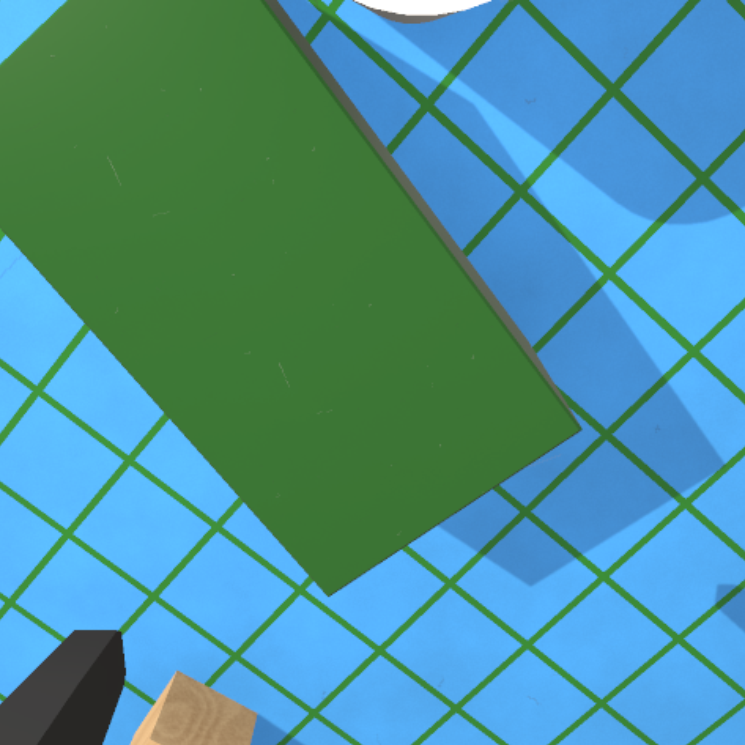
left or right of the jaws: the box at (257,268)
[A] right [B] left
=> [B] left
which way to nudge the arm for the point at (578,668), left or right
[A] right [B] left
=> [A] right
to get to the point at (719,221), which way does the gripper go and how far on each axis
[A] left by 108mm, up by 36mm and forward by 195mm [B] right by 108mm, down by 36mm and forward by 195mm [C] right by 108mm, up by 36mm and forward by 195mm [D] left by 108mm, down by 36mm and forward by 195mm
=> [C] right by 108mm, up by 36mm and forward by 195mm
